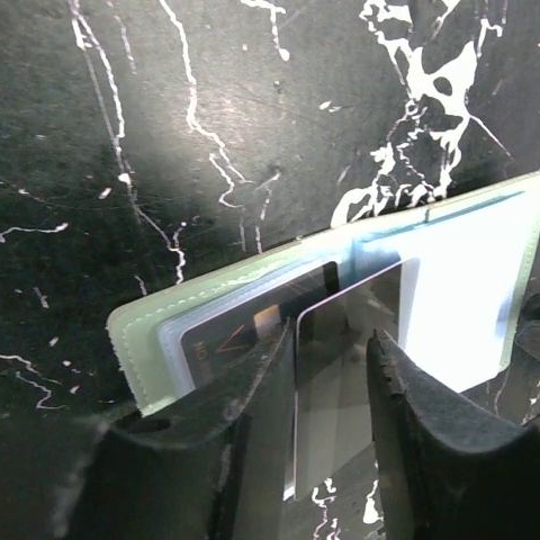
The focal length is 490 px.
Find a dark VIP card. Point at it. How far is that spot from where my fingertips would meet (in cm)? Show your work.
Where the fingertips would meet: at (327, 332), depth ≈ 14.9 cm
Dark VIP card: at (219, 340), depth ≈ 14.1 cm
Ahead = object depth - fingertip depth = 14.1 - 14.9 = -0.8 cm
Right of the fingertips ≈ -3.1 cm
Down from the fingertips ≈ 0.1 cm
Total distance = sqrt(ahead^2 + right^2 + down^2) = sqrt((-0.8)^2 + (-3.1)^2 + 0.1^2) = 3.2 cm
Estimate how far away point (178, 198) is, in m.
0.12
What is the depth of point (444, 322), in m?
0.19
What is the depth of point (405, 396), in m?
0.09
